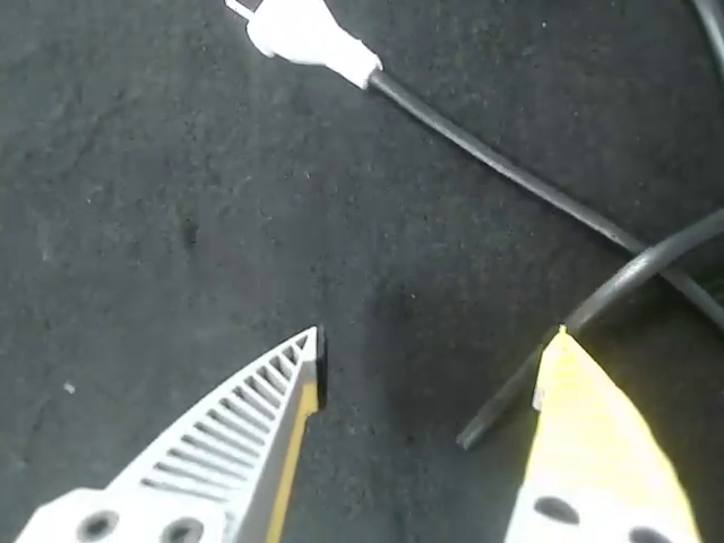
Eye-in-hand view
Query: Depth check: which is nearer the camera, the spot at pixel (710, 214) or the white plug seen at (307, 34)? Return JSON.
Result: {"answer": "spot at pixel (710, 214)"}
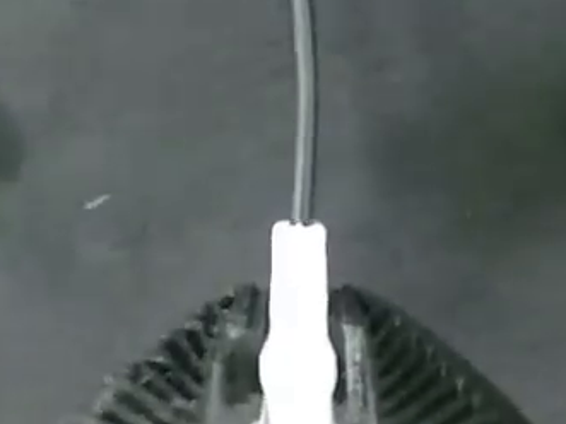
Query: Depth check: which is nearer the camera, the spot at pixel (489, 356) or the white plug seen at (294, 407)? Return JSON.
Result: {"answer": "white plug seen at (294, 407)"}
